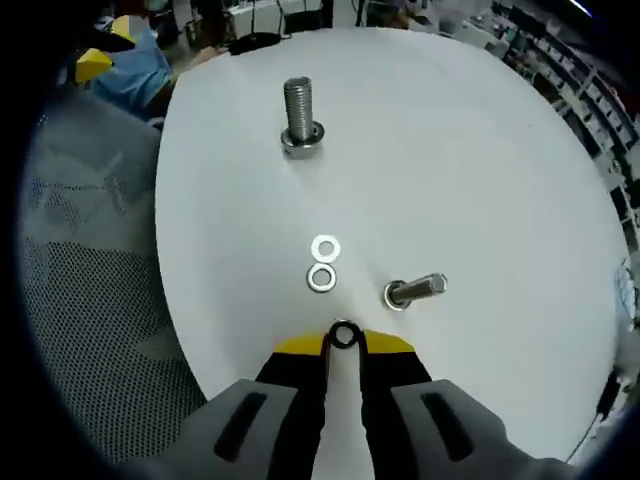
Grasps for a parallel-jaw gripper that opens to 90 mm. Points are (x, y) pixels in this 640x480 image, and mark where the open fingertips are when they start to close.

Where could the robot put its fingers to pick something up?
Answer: [[274, 119], [325, 114]]

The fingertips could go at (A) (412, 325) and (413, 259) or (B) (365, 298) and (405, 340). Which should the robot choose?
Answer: A

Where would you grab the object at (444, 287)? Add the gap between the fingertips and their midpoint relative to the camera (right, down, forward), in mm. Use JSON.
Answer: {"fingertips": [[373, 318], [444, 266]], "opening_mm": 49, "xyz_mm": [40, 28, 102]}

